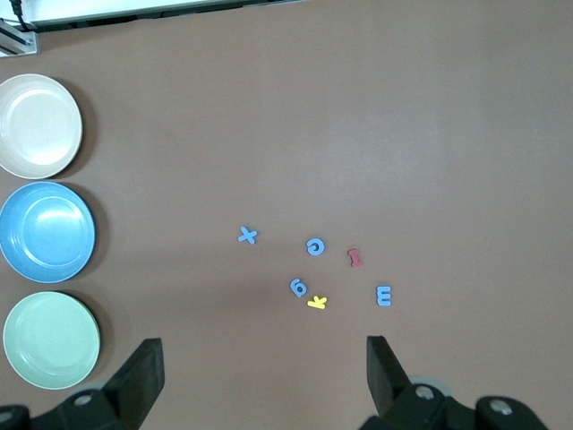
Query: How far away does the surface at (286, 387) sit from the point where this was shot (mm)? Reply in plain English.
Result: Depth: 679 millimetres.
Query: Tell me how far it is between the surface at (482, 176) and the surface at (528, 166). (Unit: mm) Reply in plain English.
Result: About 83 millimetres.
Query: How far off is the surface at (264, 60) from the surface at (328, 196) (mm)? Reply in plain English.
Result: Straight line: 279 millimetres.
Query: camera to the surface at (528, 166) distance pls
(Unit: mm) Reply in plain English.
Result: I'd say 617 millimetres.
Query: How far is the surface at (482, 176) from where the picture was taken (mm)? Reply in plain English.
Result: 624 millimetres from the camera.
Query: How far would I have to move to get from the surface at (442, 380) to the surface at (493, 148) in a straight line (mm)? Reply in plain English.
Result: It's about 443 millimetres.
